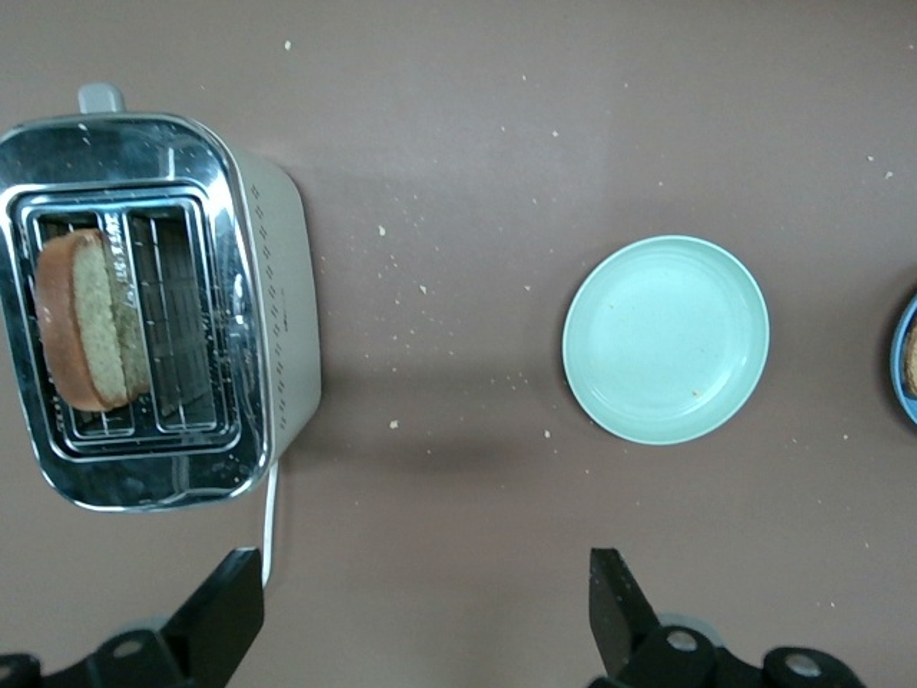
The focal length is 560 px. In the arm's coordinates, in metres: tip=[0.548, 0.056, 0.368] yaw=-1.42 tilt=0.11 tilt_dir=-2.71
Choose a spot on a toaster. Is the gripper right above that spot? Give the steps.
Toaster: pixel (202, 222)
Where the gripper would land: (440, 340)
Offset right in the picture ≈ -0.137 m
Offset up in the picture ≈ 0.108 m
Picture right, in the arm's axes = (cos(yaw), sin(yaw)) = (cos(-1.42), sin(-1.42)) = (0.150, -0.989)
Picture up, in the arm's axes = (-sin(yaw), cos(yaw)) = (0.989, 0.150)
Move = offset right × picture right + offset up × picture up = -0.137 × (0.150, -0.989) + 0.108 × (0.989, 0.150) = (0.086, 0.152) m
Goal = tip + move = (0.548, 0.056) + (0.086, 0.152) = (0.634, 0.208) m
Distance to move = √(0.086² + 0.152²) = 0.175 m
Lined up (within 0.02 m)? 0.175 ≥ 0.02, so no
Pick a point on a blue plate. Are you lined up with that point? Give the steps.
Blue plate: pixel (666, 330)
Where the gripper would land: (440, 340)
Offset right in the picture ≈ 0.220 m
Offset up in the picture ≈ 0.004 m
Picture right, in the arm's axes = (cos(yaw), sin(yaw)) = (cos(-1.42), sin(-1.42)) = (0.150, -0.989)
Picture up, in the arm's axes = (-sin(yaw), cos(yaw)) = (0.989, 0.150)
Move = offset right × picture right + offset up × picture up = 0.220 × (0.150, -0.989) + 0.004 × (0.989, 0.150) = (0.037, -0.217) m
Goal = tip + move = (0.548, 0.056) + (0.037, -0.217) = (0.585, -0.161) m
Distance to move = √(0.037² + (-0.217)²) = 0.220 m
Lined up (within 0.02 m)? 0.220 ≥ 0.02, so no
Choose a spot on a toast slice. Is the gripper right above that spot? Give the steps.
Toast slice: pixel (88, 318)
Where the gripper would land: (440, 340)
Offset right in the picture ≈ -0.191 m
Offset up in the picture ≈ 0.056 m
Picture right, in the arm's axes = (cos(yaw), sin(yaw)) = (cos(-1.42), sin(-1.42)) = (0.150, -0.989)
Picture up, in the arm's axes = (-sin(yaw), cos(yaw)) = (0.989, 0.150)
Move = offset right × picture right + offset up × picture up = -0.191 × (0.150, -0.989) + 0.056 × (0.989, 0.150) = (0.027, 0.197) m
Goal = tip + move = (0.548, 0.056) + (0.027, 0.197) = (0.575, 0.253) m
Distance to move = √(0.027² + 0.197²) = 0.199 m
Lined up (within 0.02 m)? 0.199 ≥ 0.02, so no
